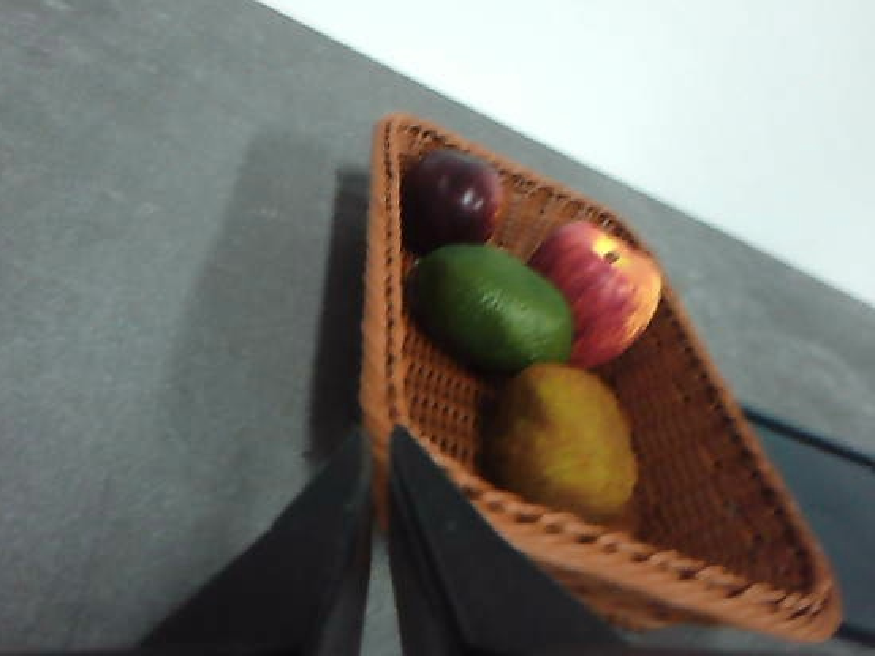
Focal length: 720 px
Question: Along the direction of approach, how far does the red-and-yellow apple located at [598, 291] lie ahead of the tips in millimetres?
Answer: Approximately 229mm

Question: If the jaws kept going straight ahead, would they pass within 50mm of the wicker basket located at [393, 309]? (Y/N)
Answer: Y

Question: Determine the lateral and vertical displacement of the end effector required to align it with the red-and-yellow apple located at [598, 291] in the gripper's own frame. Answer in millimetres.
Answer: Right 108mm, down 61mm

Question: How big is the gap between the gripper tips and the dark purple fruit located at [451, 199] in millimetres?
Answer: Approximately 277mm

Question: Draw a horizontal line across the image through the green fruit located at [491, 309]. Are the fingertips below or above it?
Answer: Below

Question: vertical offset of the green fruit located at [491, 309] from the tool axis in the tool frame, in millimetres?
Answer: Down 57mm

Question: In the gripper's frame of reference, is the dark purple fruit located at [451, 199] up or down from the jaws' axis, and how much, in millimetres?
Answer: Down 25mm

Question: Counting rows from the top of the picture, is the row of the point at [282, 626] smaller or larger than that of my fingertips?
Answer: Larger

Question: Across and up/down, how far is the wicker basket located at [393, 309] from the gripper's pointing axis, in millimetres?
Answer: Right 4mm, down 35mm

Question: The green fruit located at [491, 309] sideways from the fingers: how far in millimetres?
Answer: Right 49mm

